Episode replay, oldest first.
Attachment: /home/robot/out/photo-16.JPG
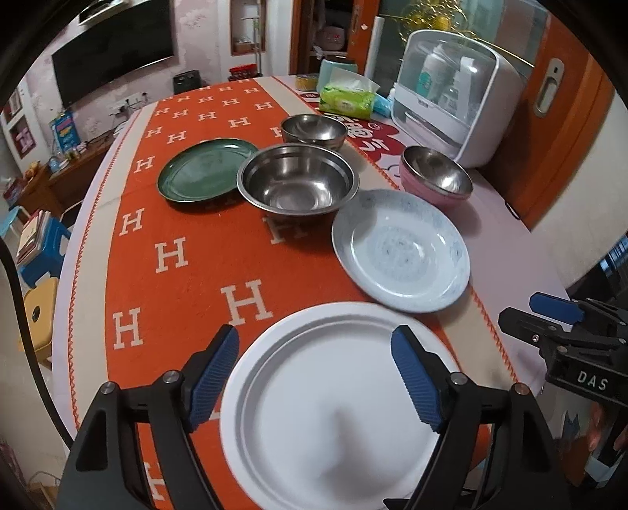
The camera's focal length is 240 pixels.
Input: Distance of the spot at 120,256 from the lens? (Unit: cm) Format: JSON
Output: {"answer_cm": 25.5}
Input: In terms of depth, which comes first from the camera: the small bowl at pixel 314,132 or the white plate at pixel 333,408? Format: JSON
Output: {"answer": "white plate"}
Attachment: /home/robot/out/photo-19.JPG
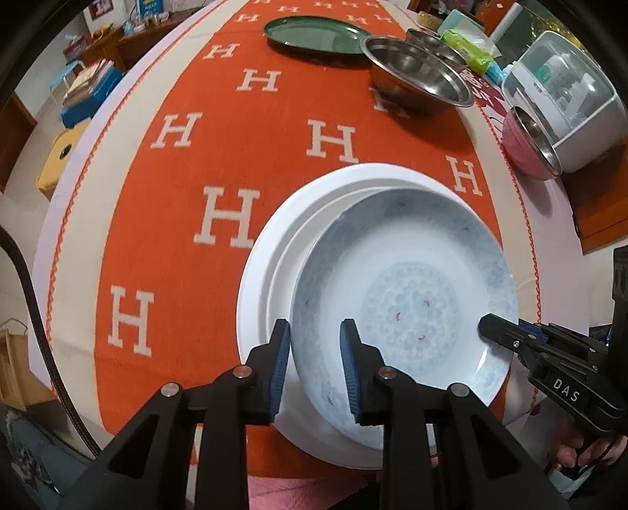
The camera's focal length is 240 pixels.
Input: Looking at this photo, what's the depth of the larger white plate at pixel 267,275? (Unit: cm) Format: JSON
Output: {"answer_cm": 13.9}
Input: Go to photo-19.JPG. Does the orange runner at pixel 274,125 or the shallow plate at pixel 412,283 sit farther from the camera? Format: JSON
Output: {"answer": "orange runner"}
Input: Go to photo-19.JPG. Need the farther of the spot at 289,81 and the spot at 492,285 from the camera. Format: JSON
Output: {"answer": "spot at 289,81"}
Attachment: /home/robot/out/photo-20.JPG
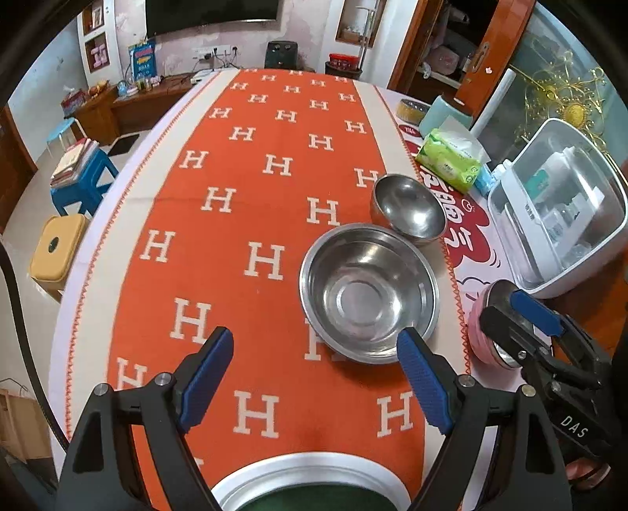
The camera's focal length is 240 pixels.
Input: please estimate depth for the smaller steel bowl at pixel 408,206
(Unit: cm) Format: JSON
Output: {"answer_cm": 31.0}
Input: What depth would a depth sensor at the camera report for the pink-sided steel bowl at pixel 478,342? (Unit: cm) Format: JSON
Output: {"answer_cm": 22.7}
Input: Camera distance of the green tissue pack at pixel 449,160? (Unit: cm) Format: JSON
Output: {"answer_cm": 38.6}
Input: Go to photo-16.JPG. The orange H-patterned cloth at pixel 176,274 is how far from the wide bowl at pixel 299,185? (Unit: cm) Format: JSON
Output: {"answer_cm": 20.7}
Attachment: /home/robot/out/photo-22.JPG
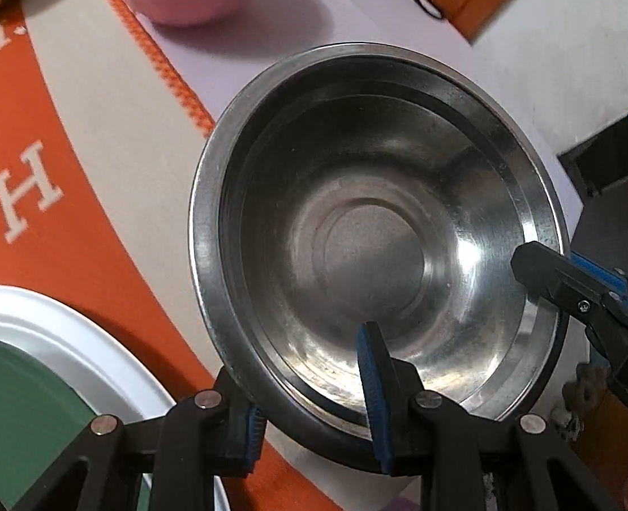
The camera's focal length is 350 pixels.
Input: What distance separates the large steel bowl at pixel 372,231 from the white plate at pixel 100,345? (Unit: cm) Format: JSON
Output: {"answer_cm": 13.2}
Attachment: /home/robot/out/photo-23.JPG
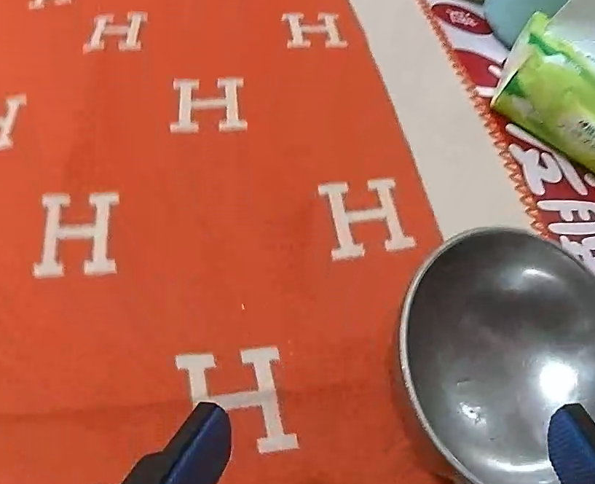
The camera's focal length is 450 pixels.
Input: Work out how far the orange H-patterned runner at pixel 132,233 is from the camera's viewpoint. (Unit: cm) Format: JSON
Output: {"answer_cm": 21.1}
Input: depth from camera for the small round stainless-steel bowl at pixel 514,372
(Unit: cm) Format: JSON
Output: {"answer_cm": 16.2}
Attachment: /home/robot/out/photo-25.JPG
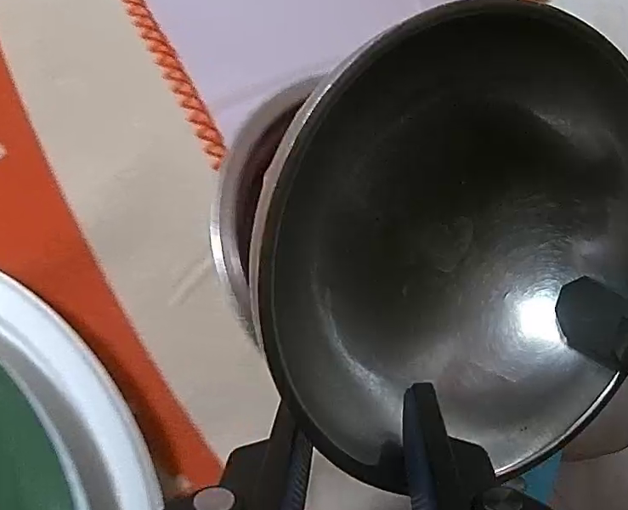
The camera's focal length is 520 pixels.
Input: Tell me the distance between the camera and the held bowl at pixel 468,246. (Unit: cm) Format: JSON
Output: {"answer_cm": 14.0}
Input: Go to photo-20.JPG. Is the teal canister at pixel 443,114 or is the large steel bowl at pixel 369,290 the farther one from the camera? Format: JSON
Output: {"answer": "teal canister"}
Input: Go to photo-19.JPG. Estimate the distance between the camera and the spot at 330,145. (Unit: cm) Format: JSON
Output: {"answer_cm": 19.1}
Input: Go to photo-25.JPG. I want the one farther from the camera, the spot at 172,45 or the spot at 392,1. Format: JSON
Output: {"answer": "spot at 392,1"}
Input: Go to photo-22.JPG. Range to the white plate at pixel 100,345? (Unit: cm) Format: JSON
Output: {"answer_cm": 13.1}
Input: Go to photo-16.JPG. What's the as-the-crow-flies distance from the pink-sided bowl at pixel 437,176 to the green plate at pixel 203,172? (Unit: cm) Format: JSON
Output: {"answer_cm": 38.2}
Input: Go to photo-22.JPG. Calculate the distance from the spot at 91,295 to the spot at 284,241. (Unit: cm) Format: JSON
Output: {"answer_cm": 10.7}
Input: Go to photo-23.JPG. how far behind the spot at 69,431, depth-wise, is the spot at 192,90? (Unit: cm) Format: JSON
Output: {"answer_cm": 10.6}
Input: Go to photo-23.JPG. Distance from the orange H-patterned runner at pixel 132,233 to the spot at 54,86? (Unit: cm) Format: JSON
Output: {"answer_cm": 14.1}
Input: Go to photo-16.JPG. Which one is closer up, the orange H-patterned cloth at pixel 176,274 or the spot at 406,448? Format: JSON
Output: {"answer": "spot at 406,448"}
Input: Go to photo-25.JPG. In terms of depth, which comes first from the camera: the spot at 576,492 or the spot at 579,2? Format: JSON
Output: {"answer": "spot at 579,2"}
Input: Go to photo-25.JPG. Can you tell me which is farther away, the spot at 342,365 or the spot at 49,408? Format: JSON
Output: {"answer": "spot at 49,408"}
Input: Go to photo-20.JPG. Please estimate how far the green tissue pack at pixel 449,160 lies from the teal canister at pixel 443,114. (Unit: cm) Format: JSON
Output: {"answer_cm": 13.8}
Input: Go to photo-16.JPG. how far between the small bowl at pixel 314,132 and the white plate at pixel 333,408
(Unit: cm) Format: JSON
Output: {"answer_cm": 40.7}
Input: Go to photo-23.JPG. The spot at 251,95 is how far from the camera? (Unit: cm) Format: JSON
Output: {"answer_cm": 27.0}
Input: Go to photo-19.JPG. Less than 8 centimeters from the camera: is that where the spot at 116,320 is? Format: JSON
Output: {"answer": false}
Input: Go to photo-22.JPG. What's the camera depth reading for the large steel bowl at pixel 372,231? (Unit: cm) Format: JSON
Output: {"answer_cm": 15.0}
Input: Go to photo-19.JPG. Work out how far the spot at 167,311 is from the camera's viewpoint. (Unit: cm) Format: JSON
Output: {"answer_cm": 14.2}
